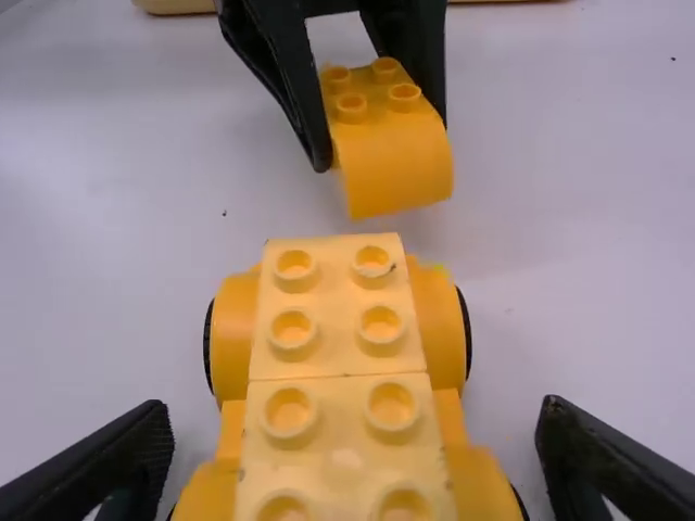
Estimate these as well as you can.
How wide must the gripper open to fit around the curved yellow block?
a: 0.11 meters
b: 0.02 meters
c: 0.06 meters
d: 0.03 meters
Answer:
d
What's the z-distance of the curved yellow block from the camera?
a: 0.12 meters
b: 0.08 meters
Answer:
a
